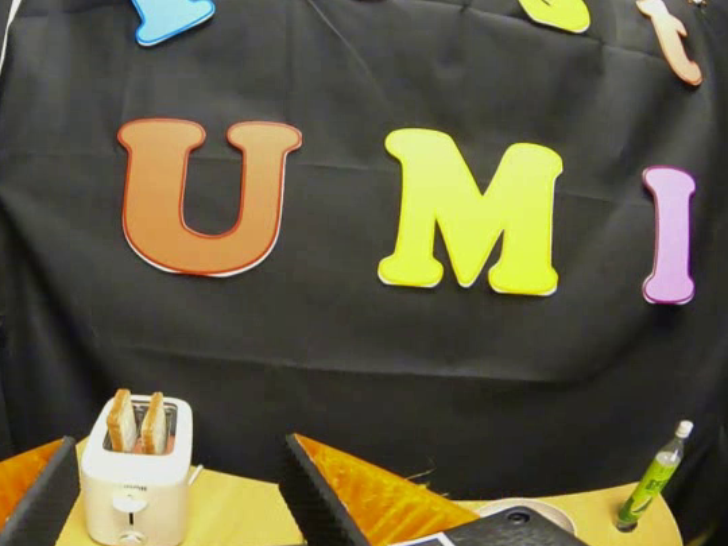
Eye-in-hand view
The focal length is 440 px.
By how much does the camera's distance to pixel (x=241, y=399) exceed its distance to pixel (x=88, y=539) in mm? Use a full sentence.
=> Behind pixel (x=88, y=539), at a greater camera distance, sits pixel (x=241, y=399), by 334 mm.
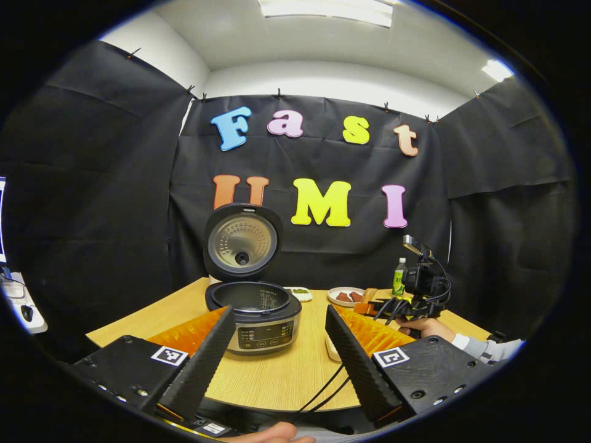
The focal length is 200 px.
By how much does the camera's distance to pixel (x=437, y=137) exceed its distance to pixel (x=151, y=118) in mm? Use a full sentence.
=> Behind pixel (x=151, y=118), at a greater camera distance, sits pixel (x=437, y=137), by 268 mm.
